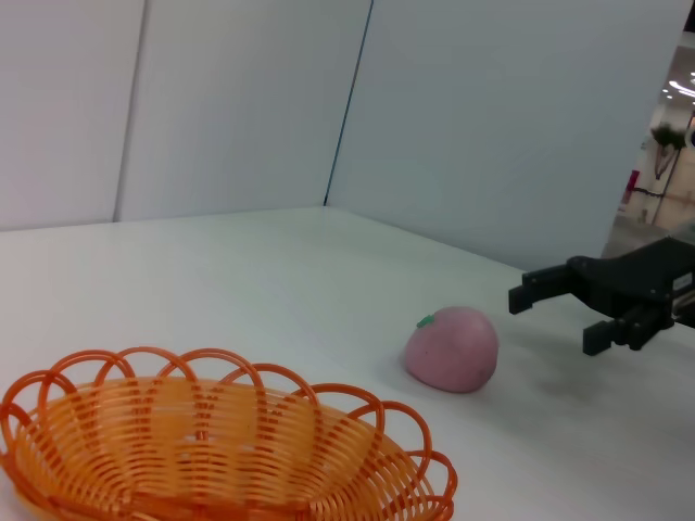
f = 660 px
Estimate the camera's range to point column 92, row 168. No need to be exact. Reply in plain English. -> Looks like 565 mm.
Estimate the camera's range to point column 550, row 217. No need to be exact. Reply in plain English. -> Looks like 812 mm.
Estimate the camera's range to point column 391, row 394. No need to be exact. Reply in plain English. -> Looks like 402 mm.
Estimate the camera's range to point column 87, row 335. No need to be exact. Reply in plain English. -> Looks like 385 mm.
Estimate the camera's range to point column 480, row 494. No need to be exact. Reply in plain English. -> Looks like 320 mm.
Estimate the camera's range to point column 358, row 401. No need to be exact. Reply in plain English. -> Looks like 380 mm.
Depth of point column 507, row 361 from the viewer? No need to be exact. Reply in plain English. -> Its depth is about 499 mm.
